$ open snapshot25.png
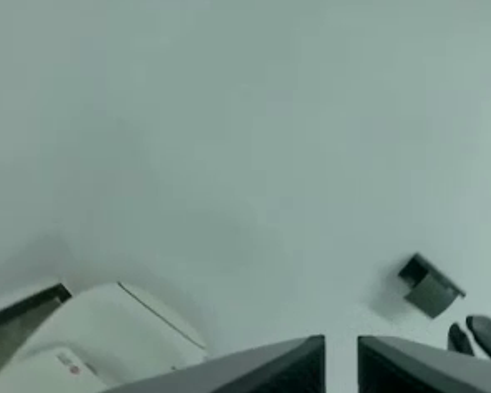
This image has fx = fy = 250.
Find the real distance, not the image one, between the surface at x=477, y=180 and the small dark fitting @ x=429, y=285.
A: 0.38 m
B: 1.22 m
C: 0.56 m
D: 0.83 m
A
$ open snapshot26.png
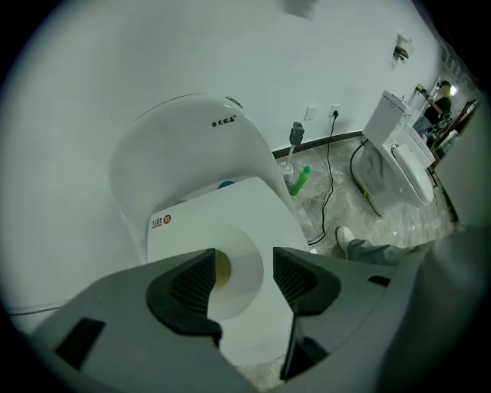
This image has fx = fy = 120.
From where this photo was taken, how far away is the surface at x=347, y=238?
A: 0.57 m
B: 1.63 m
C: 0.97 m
A
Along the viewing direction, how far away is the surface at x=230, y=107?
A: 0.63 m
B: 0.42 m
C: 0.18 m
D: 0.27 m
C
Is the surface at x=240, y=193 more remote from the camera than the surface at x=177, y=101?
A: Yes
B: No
A
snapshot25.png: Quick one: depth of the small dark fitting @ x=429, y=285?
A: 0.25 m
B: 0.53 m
B
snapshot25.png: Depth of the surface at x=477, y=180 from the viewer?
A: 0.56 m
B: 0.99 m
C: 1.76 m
A
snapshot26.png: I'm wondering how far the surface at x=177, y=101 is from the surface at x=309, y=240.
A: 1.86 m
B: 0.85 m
B
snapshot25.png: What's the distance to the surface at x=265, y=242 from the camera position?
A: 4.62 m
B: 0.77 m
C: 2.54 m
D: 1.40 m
B
